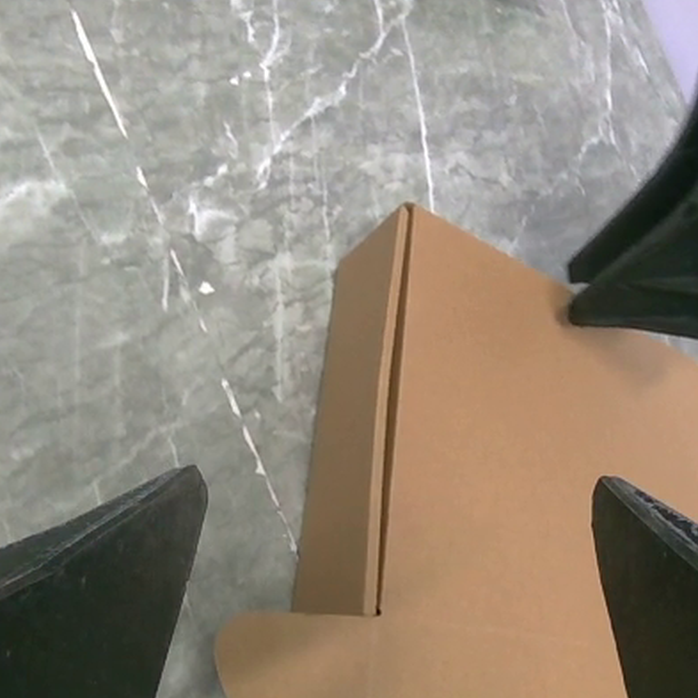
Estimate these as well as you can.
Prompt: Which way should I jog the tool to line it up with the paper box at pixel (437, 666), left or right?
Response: Aligning the TCP with the paper box requires a shift to the right.

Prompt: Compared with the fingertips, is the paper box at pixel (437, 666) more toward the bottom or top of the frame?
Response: The paper box at pixel (437, 666) is nearer the bottom of the frame than the fingertips.

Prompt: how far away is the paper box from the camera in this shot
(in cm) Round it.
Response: The estimated depth of the paper box from the camera is 25cm.

